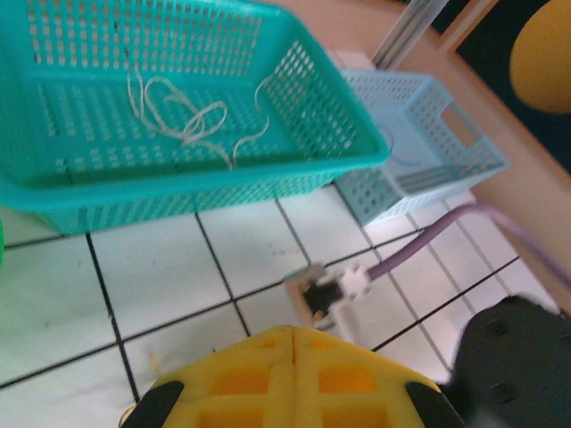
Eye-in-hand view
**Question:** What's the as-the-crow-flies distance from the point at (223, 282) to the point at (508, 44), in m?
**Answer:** 0.625 metres

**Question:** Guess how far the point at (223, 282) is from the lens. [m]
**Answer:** That's 0.332 metres.

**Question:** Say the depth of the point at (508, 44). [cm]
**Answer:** Looks like 59.7 centimetres.

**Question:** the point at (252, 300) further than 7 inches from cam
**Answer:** yes

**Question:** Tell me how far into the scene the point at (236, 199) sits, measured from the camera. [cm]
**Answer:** About 34.9 centimetres.

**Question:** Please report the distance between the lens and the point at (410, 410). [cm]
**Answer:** Estimated at 5.6 centimetres.

